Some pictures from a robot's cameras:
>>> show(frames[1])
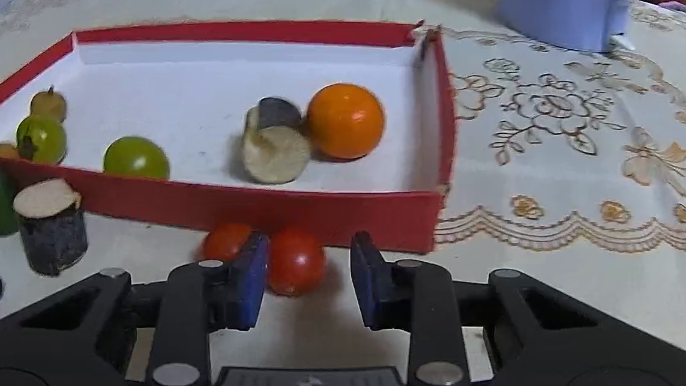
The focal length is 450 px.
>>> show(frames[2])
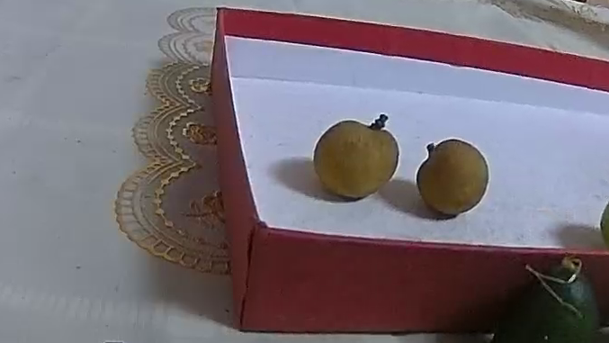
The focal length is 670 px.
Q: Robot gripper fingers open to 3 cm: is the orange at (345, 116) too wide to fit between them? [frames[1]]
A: yes
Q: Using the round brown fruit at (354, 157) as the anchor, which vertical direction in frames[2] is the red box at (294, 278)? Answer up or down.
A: down
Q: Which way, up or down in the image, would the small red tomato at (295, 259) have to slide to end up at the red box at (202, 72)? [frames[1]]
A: up
